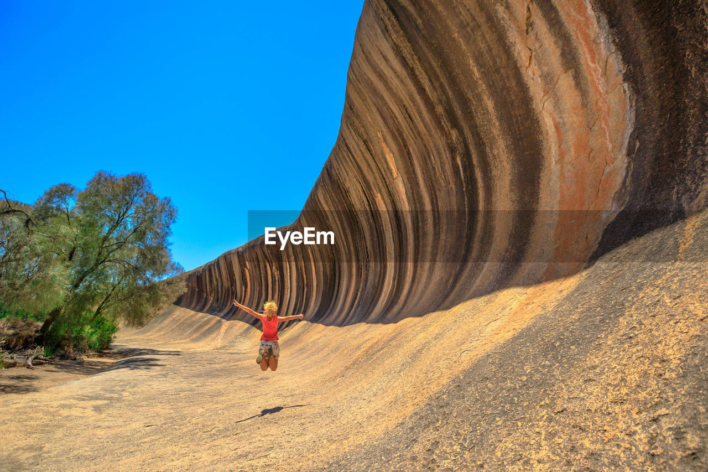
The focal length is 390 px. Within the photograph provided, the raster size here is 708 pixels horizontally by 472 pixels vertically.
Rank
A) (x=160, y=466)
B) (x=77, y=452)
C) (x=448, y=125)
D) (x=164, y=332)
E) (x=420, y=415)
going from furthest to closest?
(x=164, y=332) → (x=448, y=125) → (x=77, y=452) → (x=160, y=466) → (x=420, y=415)

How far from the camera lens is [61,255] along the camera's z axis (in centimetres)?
1097

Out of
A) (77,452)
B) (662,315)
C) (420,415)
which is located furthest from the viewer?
(77,452)

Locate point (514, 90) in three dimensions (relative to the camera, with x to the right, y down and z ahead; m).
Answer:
(2.10, -1.90, 5.04)

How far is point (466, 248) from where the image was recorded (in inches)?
241

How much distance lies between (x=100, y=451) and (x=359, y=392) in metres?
3.10

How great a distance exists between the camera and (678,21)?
10.8ft

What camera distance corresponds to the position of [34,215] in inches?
448

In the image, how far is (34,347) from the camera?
1198 centimetres

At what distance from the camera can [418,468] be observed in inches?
94.3

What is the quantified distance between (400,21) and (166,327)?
3167 centimetres

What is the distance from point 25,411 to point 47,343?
825 cm

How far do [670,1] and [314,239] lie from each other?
1354 cm

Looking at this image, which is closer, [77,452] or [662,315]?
[662,315]

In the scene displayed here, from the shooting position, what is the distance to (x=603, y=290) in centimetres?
300

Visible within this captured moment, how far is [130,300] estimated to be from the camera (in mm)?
15430

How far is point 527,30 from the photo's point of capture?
473 cm

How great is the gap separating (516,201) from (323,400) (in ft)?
11.9

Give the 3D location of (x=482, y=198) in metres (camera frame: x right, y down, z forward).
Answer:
(1.96, -0.57, 5.88)

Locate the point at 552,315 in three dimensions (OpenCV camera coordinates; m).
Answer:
(1.65, 0.66, 3.20)

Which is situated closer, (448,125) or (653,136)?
(653,136)

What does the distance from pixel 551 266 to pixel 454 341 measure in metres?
1.31

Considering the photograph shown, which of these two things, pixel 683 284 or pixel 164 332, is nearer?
pixel 683 284
